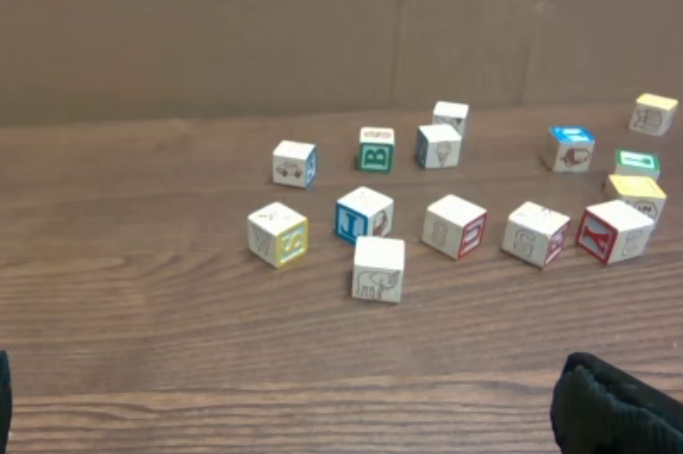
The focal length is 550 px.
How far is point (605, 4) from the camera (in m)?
0.575
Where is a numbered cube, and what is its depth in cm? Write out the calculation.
Position in the image: (277, 222)
Edge pixels: (250, 248), (306, 220)
Apparent span = √((306 - 250)² + (248 - 220)²) = 63 px
Actual span ≈ 4.5 cm
Depth = focal length × actual span / apparent span = 550 × 4.5 / 63 = 39.3 cm
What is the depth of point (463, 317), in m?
0.337
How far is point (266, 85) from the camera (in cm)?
62.2
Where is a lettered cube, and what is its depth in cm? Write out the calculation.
Position in the image: (536, 229)
Edge pixels: (506, 223), (563, 245)
Apparent span = √((563 - 506)² + (245 - 223)²) = 61 px
Actual span ≈ 4.0 cm
Depth = focal length × actual span / apparent span = 550 × 4.0 / 61 = 36.1 cm
